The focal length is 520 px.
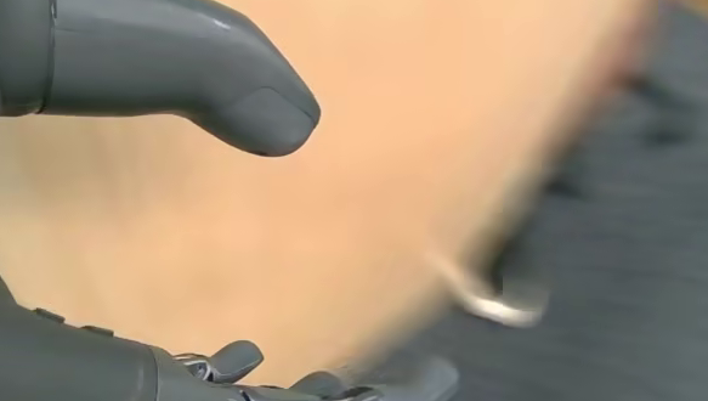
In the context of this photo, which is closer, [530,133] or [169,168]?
[169,168]

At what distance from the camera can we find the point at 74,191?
0.253 metres

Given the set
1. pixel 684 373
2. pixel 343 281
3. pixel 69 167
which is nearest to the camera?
pixel 69 167

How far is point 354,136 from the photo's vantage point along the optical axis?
39.9cm

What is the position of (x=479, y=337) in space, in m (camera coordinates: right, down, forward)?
(0.227, 0.251, 0.957)

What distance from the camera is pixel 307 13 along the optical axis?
28.5 centimetres

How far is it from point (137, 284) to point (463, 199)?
443mm

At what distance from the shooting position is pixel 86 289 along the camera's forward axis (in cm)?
31.1

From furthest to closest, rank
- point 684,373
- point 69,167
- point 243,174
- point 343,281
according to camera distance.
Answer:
point 684,373 → point 343,281 → point 243,174 → point 69,167

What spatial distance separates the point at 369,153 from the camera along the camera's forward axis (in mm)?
434

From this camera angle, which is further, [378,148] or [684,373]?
[684,373]

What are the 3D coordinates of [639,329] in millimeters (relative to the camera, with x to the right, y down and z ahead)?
(527, 241, 987)

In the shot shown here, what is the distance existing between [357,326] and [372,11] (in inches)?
20.91

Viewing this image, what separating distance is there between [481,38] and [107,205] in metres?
0.307

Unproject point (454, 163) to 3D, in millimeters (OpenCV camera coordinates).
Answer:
(107, -39, 575)

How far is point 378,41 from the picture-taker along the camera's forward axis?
0.342 m

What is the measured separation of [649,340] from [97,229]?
1.010 m

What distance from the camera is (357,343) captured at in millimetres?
825

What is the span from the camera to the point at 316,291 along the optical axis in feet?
1.842

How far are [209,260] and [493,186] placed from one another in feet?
1.506

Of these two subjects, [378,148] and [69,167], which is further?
[378,148]

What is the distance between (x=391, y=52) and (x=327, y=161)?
9.0cm

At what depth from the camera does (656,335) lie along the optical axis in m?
0.987
